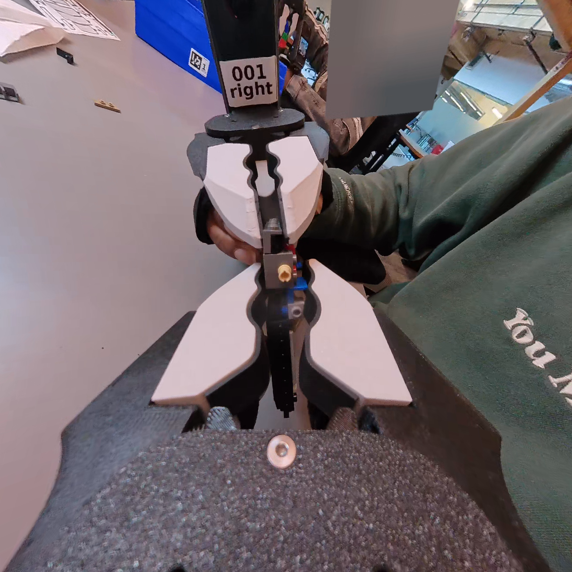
- Going by depth from the camera, is pixel x=91, y=314 the nearer one relative to pixel x=152, y=262?
- Yes
- Find the distance between pixel x=462, y=113 and the camera. Round it.
- 480cm
- Work out how far pixel x=207, y=209 is from the camera's viewpoint. Round it.
- 15cm
